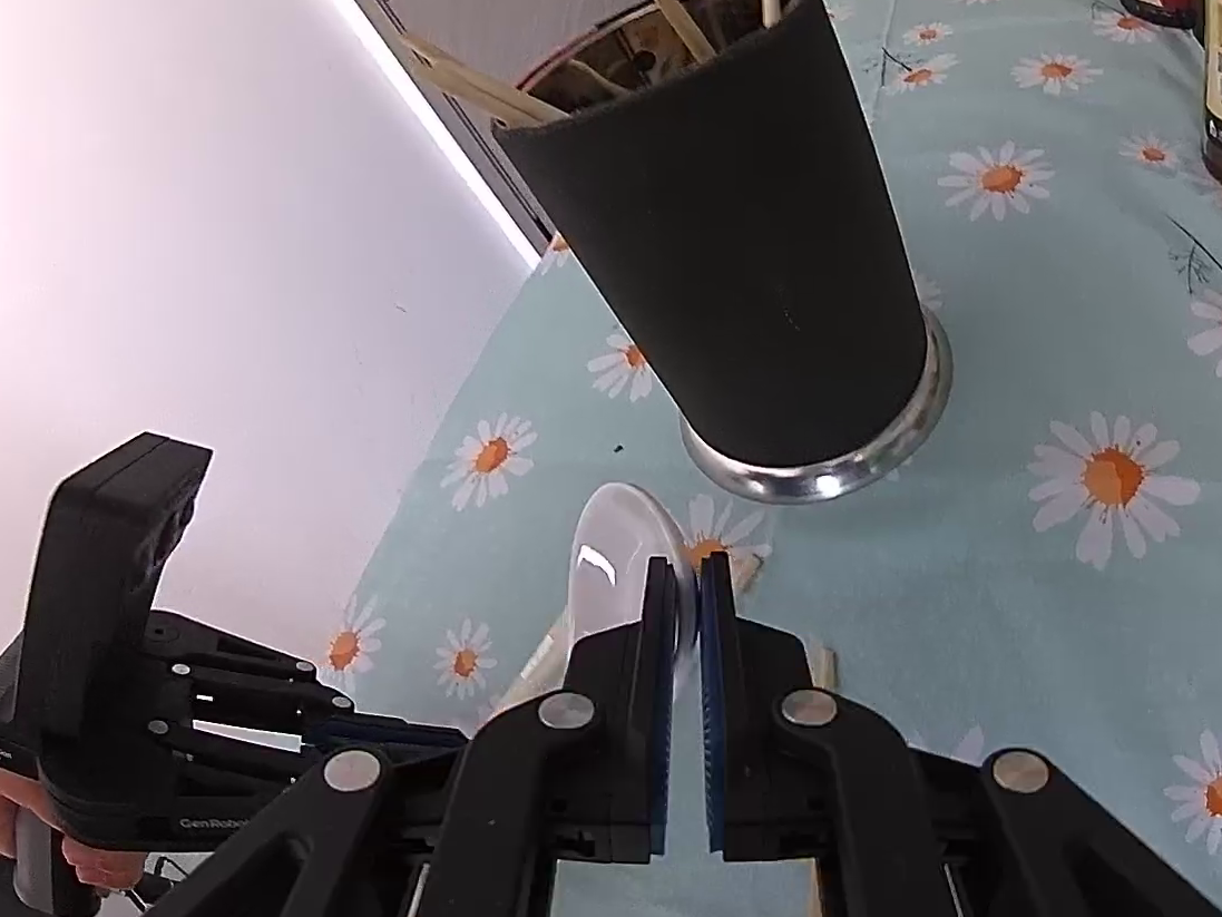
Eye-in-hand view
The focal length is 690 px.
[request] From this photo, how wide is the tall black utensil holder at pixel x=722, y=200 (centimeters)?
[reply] 9.4 cm
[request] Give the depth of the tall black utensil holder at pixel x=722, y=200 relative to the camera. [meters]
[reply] 0.169 m
